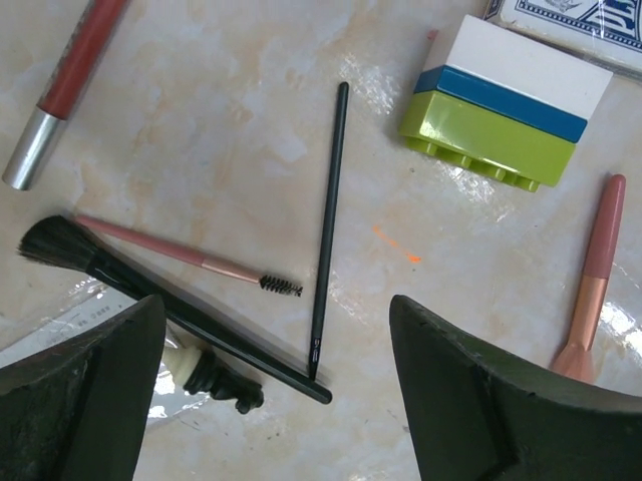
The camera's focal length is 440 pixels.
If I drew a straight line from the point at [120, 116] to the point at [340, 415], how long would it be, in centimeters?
19.7

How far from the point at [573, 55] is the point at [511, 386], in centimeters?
17.2

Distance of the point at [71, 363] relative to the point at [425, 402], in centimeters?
8.4

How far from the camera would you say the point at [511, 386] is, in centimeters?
7.7

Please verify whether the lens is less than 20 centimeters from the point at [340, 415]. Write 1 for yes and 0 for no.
0

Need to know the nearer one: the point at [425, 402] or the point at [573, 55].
point at [425, 402]

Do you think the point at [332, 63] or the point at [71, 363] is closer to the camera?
point at [71, 363]

